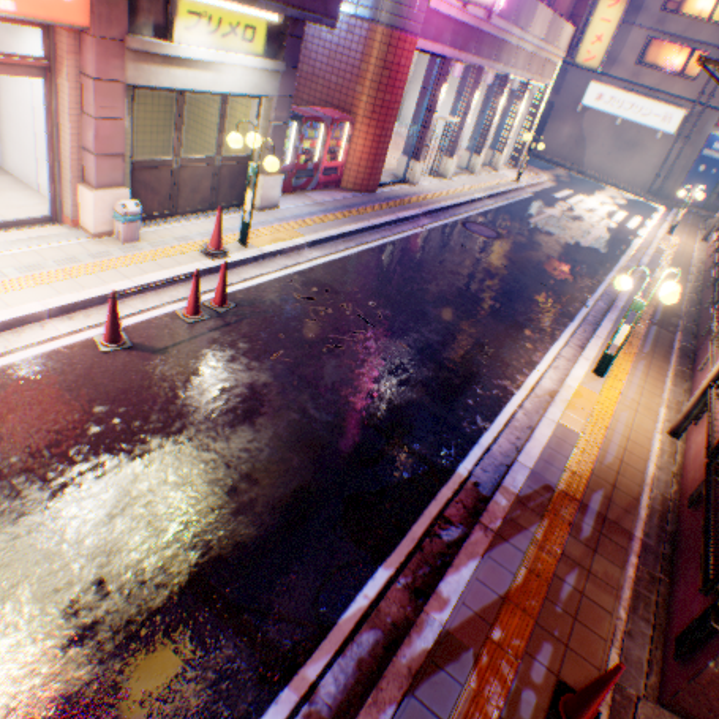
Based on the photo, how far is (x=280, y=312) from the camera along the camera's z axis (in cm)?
903

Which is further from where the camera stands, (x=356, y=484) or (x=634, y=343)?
(x=634, y=343)

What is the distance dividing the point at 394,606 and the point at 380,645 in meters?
0.41

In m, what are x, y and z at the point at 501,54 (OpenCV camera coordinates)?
(5.42, -11.61, 18.05)

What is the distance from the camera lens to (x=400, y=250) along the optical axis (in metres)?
12.9

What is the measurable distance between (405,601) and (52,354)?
533 cm

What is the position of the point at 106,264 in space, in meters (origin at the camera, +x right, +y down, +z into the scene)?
(-4.14, -1.60, 8.49)

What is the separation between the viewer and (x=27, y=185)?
10.1 m

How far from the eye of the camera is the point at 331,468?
638 cm

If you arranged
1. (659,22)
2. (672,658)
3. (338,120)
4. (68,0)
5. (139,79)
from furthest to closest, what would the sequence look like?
(659,22), (338,120), (139,79), (68,0), (672,658)

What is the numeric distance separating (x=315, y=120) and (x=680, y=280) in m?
13.2

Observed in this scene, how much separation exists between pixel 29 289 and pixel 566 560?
26.1ft

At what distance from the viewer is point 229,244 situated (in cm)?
1025

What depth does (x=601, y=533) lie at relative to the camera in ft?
20.6

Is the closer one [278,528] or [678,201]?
[278,528]

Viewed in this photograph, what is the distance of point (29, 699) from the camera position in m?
3.98

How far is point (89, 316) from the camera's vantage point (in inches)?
300

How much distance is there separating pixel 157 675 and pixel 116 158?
25.4 ft

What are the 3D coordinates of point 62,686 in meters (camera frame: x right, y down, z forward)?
(-2.18, 2.39, 4.08)

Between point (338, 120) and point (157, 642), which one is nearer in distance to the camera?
point (157, 642)

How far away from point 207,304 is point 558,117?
33.3 metres

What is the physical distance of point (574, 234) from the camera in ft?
61.7

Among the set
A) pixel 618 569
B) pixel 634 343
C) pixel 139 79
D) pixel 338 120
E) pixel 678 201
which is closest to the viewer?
pixel 618 569
